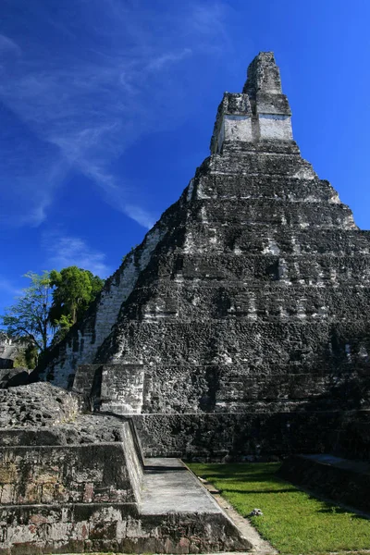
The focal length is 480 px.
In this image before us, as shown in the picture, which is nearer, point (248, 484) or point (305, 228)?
point (248, 484)

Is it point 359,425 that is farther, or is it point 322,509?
point 359,425

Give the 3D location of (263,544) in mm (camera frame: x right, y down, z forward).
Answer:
(713, 2436, 4363)

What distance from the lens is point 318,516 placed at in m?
5.28

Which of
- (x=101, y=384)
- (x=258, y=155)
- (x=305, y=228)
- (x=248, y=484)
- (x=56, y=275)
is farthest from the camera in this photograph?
(x=56, y=275)

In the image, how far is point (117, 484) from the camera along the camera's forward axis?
419 centimetres

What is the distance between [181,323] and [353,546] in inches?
382

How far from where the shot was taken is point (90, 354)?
18.1 metres

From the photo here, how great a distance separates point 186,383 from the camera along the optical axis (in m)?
12.3

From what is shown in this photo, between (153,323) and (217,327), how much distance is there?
186 cm

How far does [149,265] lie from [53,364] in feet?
17.7

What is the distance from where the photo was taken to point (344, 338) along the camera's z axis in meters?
13.6

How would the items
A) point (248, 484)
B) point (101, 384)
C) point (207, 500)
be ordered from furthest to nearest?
1. point (101, 384)
2. point (248, 484)
3. point (207, 500)

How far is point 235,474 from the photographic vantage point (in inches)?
344

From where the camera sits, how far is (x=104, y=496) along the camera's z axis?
13.6ft

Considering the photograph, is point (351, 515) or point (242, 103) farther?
point (242, 103)

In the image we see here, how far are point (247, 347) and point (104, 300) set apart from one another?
779 centimetres

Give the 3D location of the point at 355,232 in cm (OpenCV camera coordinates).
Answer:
(616, -162, 1727)

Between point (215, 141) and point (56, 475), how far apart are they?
23377 mm

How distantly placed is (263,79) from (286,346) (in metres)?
16.5

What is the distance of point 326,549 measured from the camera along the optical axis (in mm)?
4137

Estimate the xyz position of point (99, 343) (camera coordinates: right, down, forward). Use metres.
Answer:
(-3.27, 2.53, 18.30)

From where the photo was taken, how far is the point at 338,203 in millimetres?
18609
